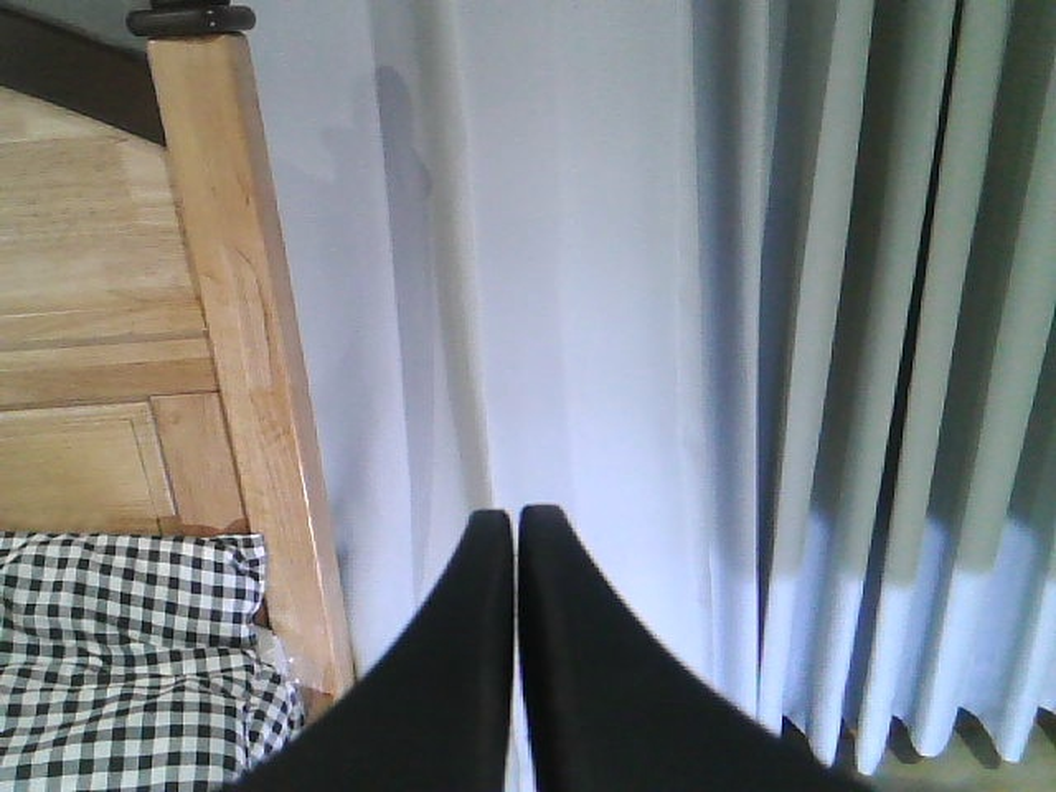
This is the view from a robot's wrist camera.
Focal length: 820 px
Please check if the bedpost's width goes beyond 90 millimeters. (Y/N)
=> N
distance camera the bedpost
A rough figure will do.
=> The estimated depth of the bedpost from the camera is 605 millimeters.
